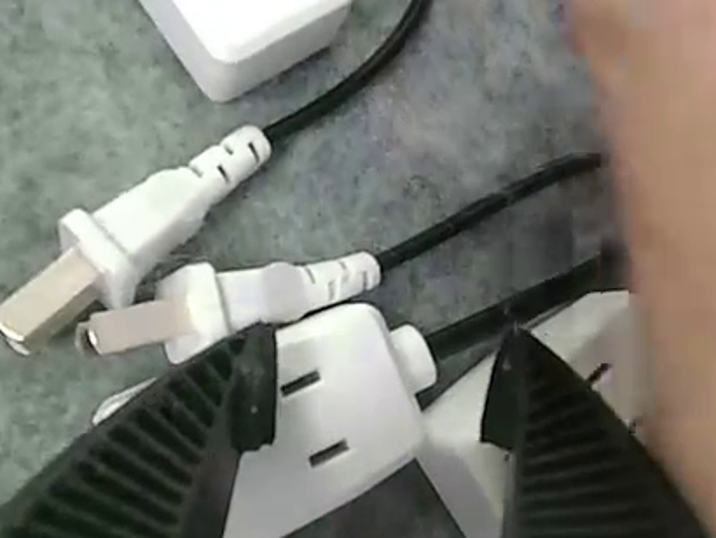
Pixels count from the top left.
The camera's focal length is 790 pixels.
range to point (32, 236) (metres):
0.133
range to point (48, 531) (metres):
0.085
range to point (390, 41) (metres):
0.155
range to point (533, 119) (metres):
0.167
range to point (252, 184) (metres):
0.147
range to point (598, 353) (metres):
0.146
